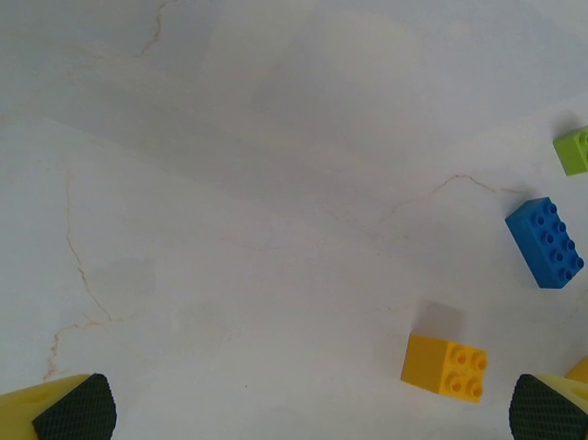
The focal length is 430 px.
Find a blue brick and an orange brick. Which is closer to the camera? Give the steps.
Blue brick: at (539, 231), depth: about 31.5 cm
Orange brick: at (449, 368), depth: about 25.0 cm
Compare the depths: 25.0 < 31.5
Answer: orange brick
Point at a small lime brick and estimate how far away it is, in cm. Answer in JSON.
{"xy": [583, 149], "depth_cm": 34.2}
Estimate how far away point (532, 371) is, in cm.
32.7
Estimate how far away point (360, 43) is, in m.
0.29
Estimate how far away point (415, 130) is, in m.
0.30
